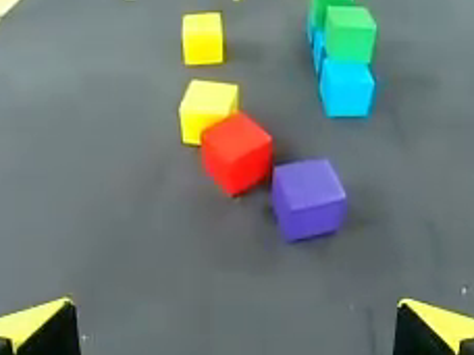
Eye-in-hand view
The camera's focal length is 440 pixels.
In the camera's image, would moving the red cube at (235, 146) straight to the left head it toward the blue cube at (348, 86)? no
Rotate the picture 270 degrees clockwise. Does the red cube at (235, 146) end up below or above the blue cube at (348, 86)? below
